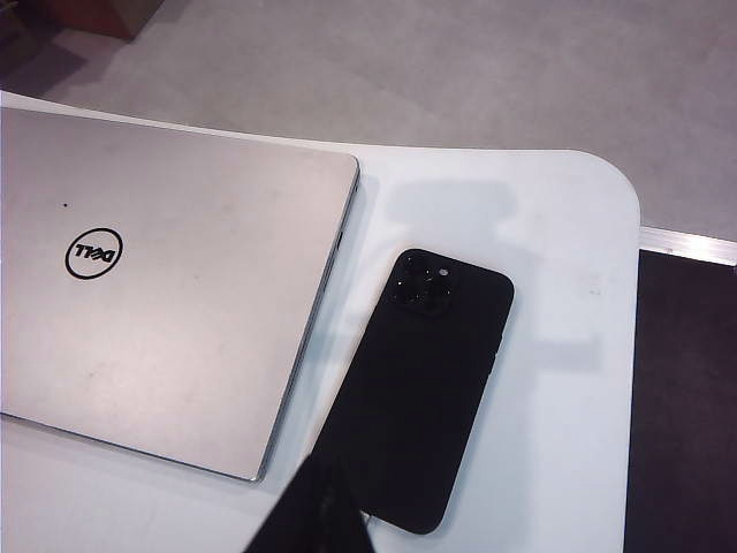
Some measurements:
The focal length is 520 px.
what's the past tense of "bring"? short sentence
The past tense of "bring" is "brought".
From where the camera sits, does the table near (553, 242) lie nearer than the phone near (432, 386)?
No.
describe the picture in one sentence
A silver laptop and a black phone lying face down sit side by side on a white table with a rounded corner, with the floor visible beyond it.
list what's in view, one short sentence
A closed Dell laptop, a dark phone, a white table, the floor and a black gripper tip.
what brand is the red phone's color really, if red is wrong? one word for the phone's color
Black
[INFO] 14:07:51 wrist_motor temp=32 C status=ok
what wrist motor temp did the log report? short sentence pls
The log reported a wrist motor temperature of 32 C.
